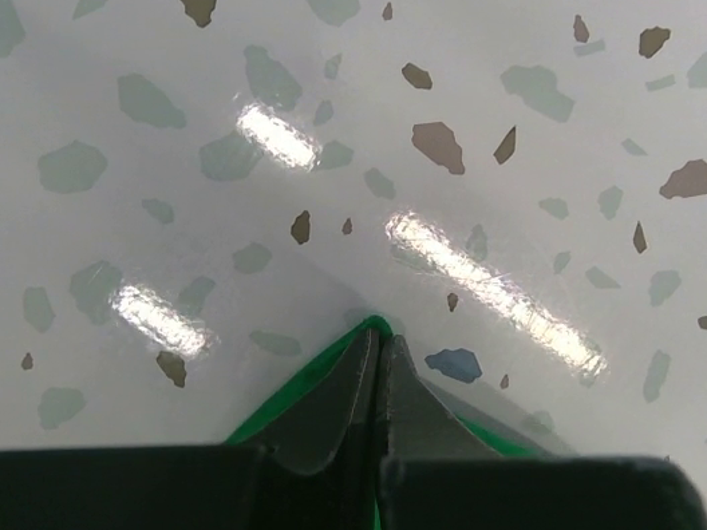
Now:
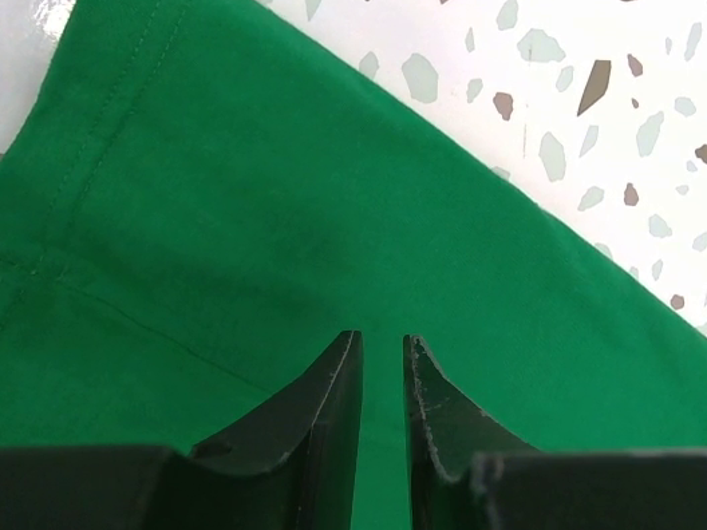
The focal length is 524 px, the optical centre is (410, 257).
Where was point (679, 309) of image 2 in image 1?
out of view
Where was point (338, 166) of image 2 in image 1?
out of view
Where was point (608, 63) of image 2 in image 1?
out of view
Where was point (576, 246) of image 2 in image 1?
out of view
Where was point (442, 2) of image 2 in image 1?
out of view
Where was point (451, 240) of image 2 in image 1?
out of view
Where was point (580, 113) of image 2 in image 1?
out of view
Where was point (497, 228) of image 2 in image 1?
out of view
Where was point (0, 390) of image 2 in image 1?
out of view
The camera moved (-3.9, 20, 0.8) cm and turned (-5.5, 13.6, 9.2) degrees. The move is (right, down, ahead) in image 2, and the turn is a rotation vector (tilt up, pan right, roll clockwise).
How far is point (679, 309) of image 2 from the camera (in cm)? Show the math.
In image 1: out of view, so can't triangulate
Depth ≈ 26.2 cm
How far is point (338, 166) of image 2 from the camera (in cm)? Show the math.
In image 1: out of view, so can't triangulate
Depth ≈ 17.8 cm
